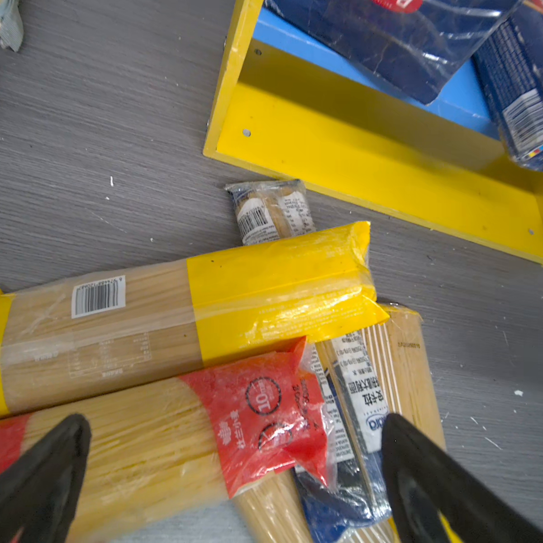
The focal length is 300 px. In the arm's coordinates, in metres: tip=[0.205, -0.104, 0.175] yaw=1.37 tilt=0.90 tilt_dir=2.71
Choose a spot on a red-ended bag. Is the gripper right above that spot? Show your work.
Red-ended bag: at (161, 423)
Where the gripper would land: (182, 417)
Offset right in the image ~ -0.012 m
Offset up in the image ~ -0.003 m
Image right, in the arm's axes = (cos(yaw), sin(yaw)) = (cos(1.37), sin(1.37)) = (0.199, 0.980)
Image up, in the arm's axes = (-sin(yaw), cos(yaw)) = (-0.980, 0.199)
Move = offset right * image right + offset up * image up = -0.012 * (0.199, 0.980) + (-0.003) * (-0.980, 0.199) = (0.001, -0.012) m
New position = tip + move = (0.205, -0.104) + (0.001, -0.012) = (0.206, -0.116) m
Distance to move = sqrt(0.001**2 + (-0.012)**2) = 0.012 m
Lined up (within 0.02 m)? 0.012 < 0.02, so yes
